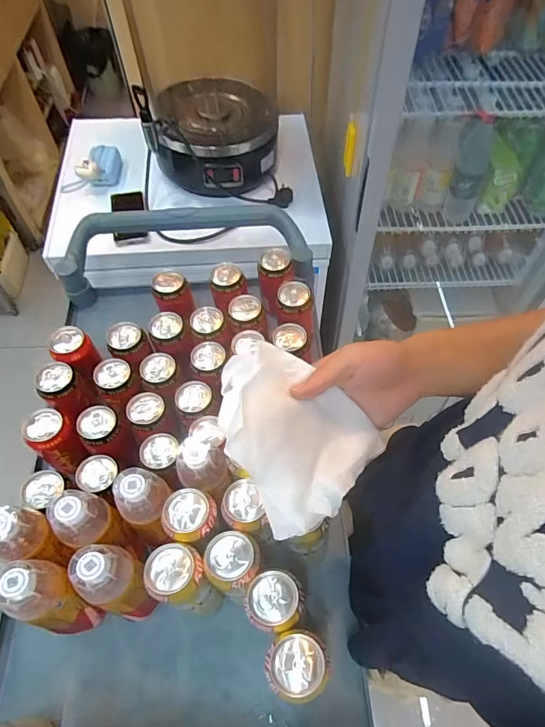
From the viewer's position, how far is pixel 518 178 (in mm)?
1055

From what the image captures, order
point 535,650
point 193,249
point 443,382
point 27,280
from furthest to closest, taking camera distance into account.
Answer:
point 27,280 > point 193,249 > point 443,382 > point 535,650

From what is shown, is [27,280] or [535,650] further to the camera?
[27,280]

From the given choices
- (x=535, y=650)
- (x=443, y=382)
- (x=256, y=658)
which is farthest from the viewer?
(x=256, y=658)

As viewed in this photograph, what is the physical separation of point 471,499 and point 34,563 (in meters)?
0.457

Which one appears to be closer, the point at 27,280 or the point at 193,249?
the point at 193,249

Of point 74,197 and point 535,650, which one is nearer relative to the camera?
point 535,650

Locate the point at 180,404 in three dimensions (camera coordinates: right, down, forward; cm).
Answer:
(-13.4, 7.2, 64.0)

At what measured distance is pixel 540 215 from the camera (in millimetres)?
1094

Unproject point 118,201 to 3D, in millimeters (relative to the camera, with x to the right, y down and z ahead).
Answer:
(-341, -342, 1055)

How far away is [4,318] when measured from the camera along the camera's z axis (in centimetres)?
204.7

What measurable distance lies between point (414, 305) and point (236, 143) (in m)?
0.685

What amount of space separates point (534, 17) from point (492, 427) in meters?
1.097

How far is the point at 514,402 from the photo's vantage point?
0.938ft

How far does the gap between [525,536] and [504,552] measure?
2.8 cm

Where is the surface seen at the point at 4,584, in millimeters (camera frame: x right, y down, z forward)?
(-274, 231, 417)

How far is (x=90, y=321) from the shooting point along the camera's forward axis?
909 millimetres

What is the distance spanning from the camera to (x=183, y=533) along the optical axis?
1.542ft

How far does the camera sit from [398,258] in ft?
4.007

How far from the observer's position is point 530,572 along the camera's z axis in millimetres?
218

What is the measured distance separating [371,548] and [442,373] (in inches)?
8.99

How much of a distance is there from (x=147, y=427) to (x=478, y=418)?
1.512 feet

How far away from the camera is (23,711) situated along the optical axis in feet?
1.538
